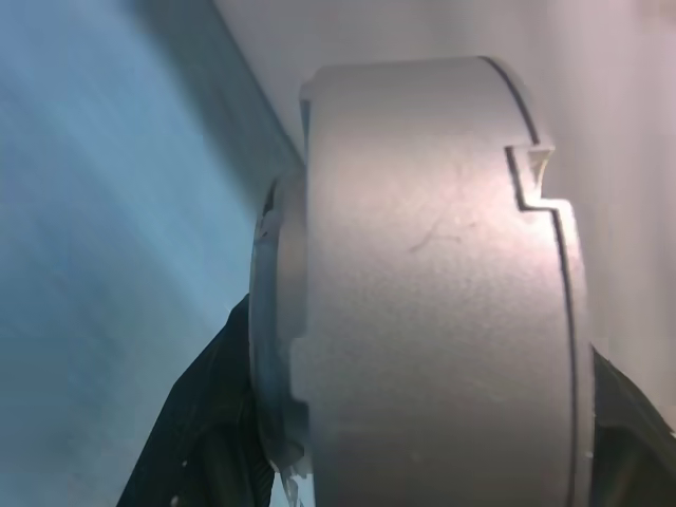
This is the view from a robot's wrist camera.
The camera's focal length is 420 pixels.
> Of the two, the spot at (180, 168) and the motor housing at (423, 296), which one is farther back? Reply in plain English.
The spot at (180, 168) is more distant.
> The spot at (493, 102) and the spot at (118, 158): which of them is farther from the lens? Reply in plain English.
The spot at (118, 158) is further away.
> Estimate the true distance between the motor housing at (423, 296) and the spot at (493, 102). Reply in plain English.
About 3.4 cm apart.
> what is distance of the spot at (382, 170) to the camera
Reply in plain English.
That's 6.1 cm.
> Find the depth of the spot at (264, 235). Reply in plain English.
It's roughly 7.1 cm from the lens.
